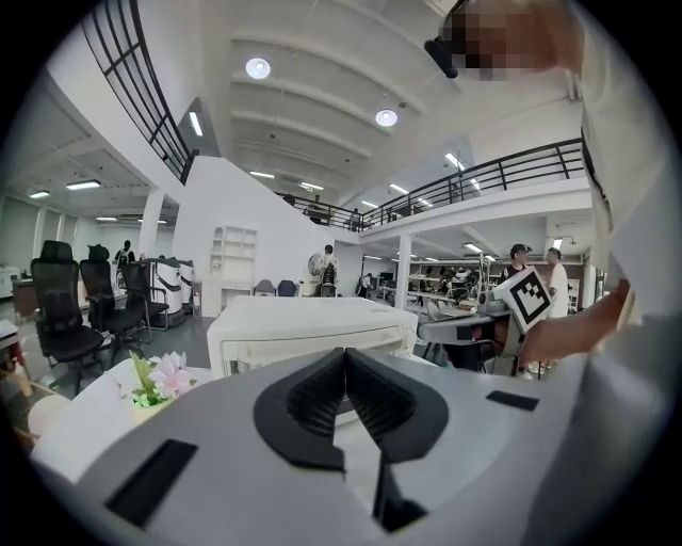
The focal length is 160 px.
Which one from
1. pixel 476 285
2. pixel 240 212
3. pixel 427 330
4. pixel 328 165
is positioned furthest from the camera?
pixel 328 165

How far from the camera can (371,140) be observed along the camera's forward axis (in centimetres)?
495.5

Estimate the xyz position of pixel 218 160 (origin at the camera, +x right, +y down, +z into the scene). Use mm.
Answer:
(-2907, -2646, 2807)

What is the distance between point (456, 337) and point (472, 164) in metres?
7.12

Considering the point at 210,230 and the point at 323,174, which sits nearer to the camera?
the point at 210,230

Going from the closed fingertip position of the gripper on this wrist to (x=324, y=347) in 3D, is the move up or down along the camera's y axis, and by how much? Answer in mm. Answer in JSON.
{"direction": "down", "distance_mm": 72}

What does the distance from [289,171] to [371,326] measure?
8596mm

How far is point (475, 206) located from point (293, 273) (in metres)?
4.21

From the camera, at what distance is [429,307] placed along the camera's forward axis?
6.492ft

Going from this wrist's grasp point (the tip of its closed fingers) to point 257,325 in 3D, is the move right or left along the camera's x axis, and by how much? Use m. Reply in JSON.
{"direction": "left", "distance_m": 0.133}

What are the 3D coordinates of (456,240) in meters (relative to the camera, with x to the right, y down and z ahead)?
(3.695, -1.013, 4.498)

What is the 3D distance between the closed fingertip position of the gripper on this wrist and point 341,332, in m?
0.17

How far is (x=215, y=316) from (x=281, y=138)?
641.0 cm

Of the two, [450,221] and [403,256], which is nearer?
[450,221]

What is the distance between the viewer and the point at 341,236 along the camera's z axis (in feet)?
18.93

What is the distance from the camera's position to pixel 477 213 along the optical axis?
2469mm

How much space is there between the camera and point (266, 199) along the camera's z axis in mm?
3463

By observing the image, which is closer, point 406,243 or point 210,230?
point 210,230

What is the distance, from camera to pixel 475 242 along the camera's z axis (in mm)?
4179

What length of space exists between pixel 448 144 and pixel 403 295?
463.6 centimetres

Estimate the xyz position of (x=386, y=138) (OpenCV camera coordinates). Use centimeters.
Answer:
(162.6, -489.2, 477.3)

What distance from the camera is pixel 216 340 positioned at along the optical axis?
7.09 inches

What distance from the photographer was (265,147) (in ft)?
17.13

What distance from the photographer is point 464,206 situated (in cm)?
262.9

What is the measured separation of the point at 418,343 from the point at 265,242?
3.78m

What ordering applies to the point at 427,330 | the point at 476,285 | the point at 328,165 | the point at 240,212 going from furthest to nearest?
the point at 328,165 > the point at 240,212 > the point at 476,285 > the point at 427,330

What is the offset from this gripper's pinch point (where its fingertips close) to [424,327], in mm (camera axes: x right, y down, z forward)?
(119, 33, 114)
